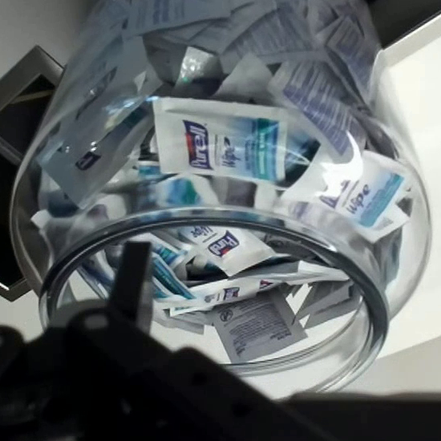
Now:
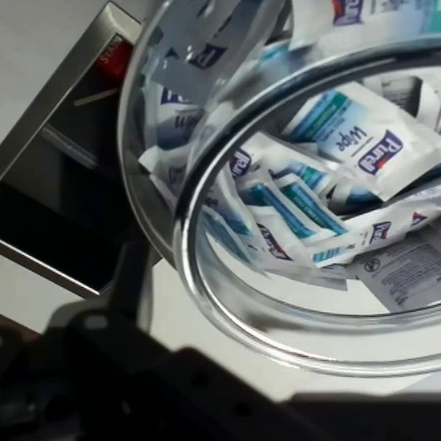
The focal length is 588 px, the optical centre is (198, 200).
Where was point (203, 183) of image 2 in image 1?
[61, 274]
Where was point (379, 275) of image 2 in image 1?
[229, 325]
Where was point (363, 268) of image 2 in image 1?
[219, 316]
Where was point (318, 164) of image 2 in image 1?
[174, 247]
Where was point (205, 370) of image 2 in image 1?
on the gripper
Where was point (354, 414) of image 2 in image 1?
on the gripper
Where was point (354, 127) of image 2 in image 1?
hidden
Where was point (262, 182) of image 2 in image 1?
hidden
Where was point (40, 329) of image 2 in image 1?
out of view
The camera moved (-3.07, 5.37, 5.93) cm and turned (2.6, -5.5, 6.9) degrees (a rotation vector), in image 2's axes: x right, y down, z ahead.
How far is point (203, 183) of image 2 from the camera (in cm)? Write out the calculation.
In image 1: (61, 274)
Lens distortion: small
Without the rotation = (61, 274) rotated by (-2.6, 5.5, -6.9) degrees = (130, 312)
Shift in y = 312 - 183 = 129 px
Pixels from centre = 312 - 200 = 112 px
Depth = (focal length * move down - pixels from centre * move ahead) / shift = (588 * 5.37 - 112 * 5.93) / 129 = (3157.56 - 664.16) / 129 = 2493.4 / 129 = 19.3 cm
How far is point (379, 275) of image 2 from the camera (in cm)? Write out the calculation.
In image 1: (229, 325)
Lens distortion: small
Without the rotation = (229, 325) rotated by (-2.6, 5.5, -6.9) degrees = (303, 346)
Shift in x = 303 - 379 = -76 px
Pixels from centre = 303 - 198 = 105 px
Depth = (focal length * move right - pixels from centre * move ahead) / shift = (588 * (-3.07) - 105 * 5.93) / (-76) = (-1805.16 - 622.65) / (-76) = -2427.81 / (-76) = 31.9 cm
